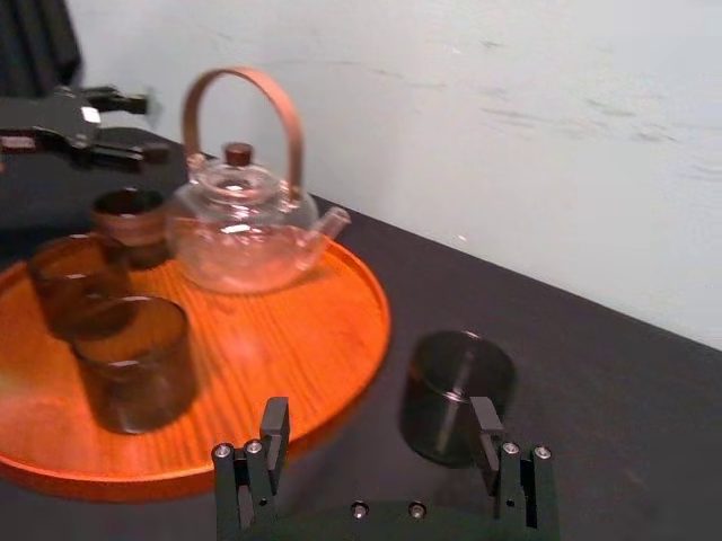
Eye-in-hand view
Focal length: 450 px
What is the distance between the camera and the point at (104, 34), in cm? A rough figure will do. That's 82cm.
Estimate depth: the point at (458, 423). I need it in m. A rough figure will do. It's 0.26m away.
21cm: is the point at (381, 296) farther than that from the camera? Yes
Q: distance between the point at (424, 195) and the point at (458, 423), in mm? That's roughly 349mm.
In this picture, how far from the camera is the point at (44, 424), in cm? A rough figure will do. 27cm from the camera.
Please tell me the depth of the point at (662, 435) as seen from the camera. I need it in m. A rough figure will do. Approximately 0.31m.
